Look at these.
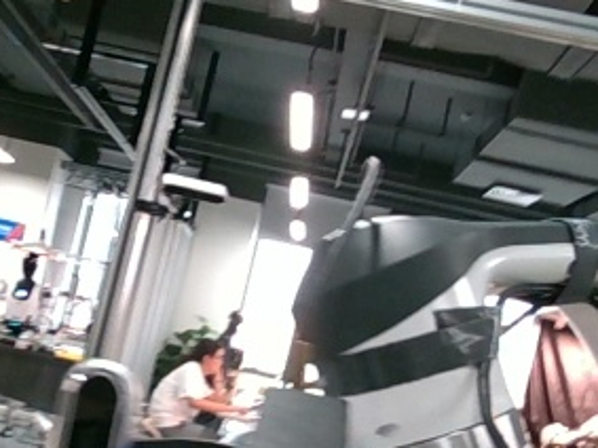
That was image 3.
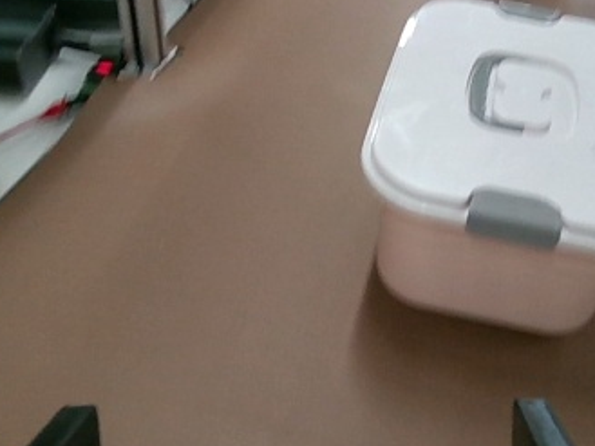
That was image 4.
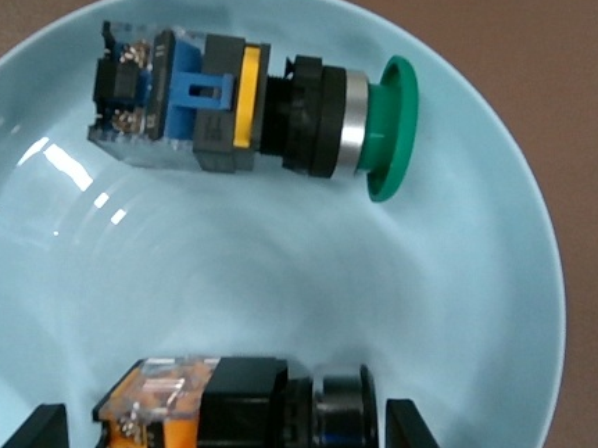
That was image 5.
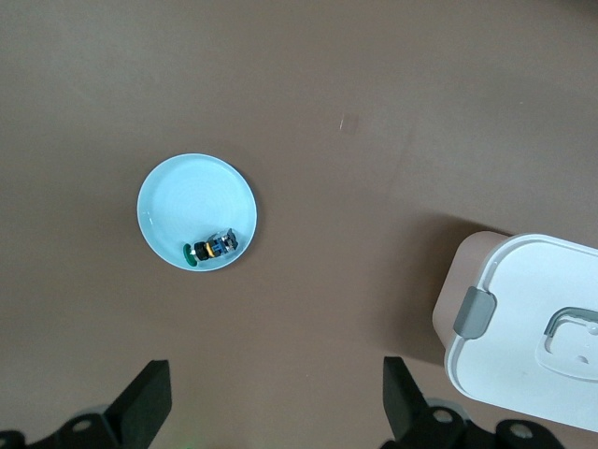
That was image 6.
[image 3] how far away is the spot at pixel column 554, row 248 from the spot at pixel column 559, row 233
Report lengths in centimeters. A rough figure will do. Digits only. 1
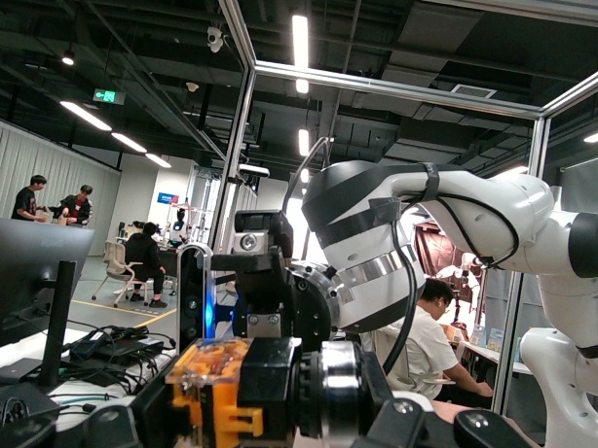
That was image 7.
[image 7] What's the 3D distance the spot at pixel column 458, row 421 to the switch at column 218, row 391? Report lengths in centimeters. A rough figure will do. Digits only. 7
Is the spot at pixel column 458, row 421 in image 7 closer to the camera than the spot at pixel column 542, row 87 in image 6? Yes
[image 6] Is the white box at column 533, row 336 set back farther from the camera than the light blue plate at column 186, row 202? No
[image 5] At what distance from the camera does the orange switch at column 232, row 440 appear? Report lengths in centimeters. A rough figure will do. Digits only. 12
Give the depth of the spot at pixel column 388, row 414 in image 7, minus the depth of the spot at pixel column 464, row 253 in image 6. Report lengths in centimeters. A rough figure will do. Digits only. -44
